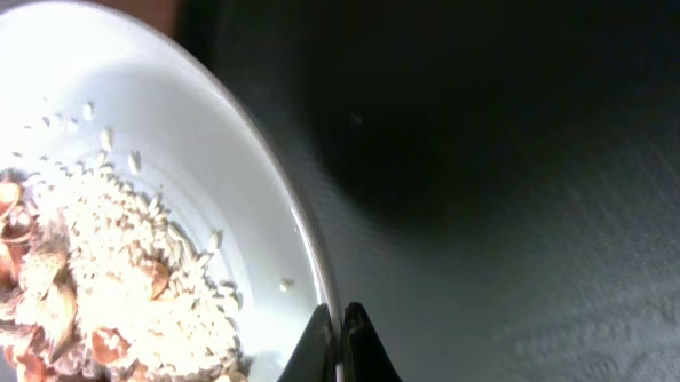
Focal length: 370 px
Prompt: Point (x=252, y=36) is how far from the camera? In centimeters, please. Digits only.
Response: 21.4

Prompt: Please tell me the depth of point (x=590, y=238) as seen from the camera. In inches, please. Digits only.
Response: 6.5

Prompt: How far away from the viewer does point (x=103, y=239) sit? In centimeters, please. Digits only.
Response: 14.0

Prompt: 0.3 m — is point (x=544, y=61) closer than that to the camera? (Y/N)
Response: Y

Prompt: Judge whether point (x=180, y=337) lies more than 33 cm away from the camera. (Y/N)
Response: N

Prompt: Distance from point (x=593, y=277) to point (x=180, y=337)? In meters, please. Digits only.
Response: 0.178

